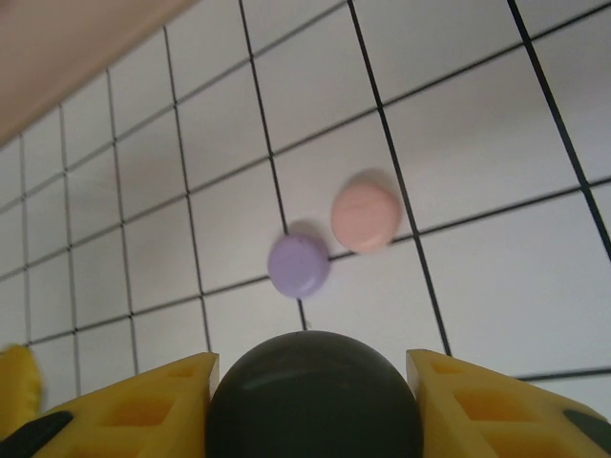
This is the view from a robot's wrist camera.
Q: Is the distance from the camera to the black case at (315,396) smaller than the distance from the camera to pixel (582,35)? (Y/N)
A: Y
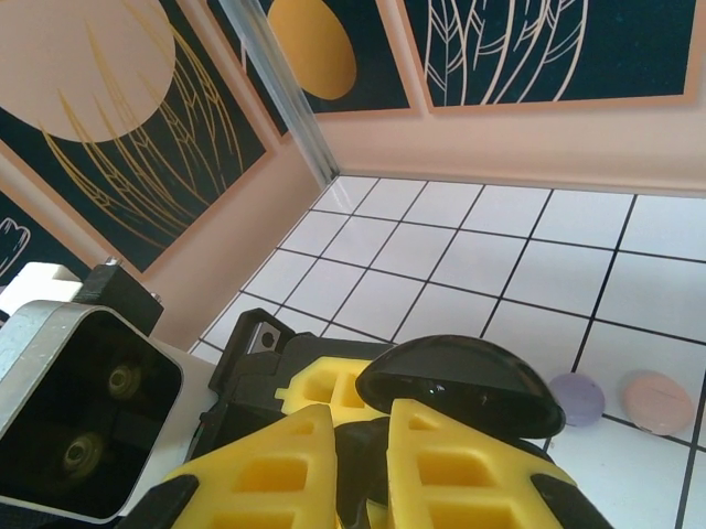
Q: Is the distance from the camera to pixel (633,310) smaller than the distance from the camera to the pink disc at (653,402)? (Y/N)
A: N
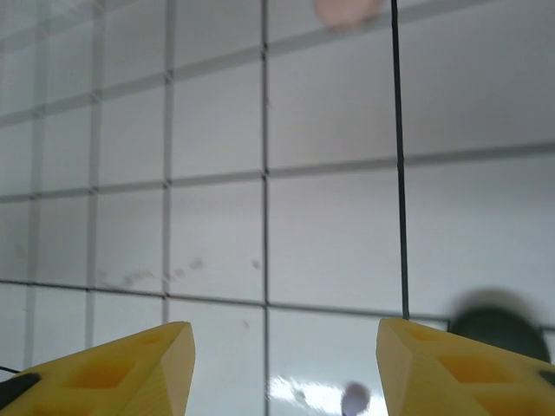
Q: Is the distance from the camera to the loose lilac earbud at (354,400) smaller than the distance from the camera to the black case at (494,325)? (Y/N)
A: N
